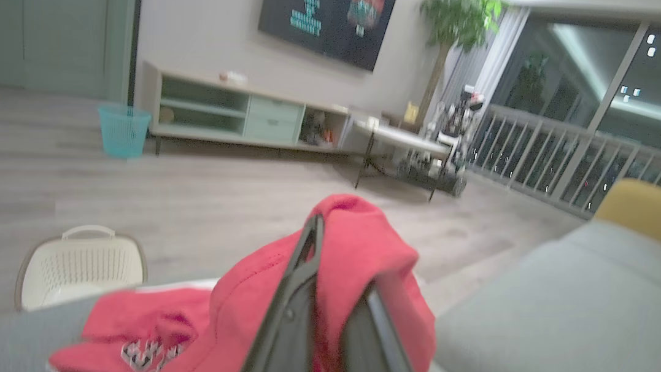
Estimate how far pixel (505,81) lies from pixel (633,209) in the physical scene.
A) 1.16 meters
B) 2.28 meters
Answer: B) 2.28 meters
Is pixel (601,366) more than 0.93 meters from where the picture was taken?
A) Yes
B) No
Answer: B) No
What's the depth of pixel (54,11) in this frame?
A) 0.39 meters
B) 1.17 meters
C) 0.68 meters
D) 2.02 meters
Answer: D) 2.02 meters
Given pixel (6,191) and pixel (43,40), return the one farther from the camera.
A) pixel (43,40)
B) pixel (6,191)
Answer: A) pixel (43,40)
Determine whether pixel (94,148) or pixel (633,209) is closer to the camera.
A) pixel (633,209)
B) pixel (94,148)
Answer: B) pixel (94,148)
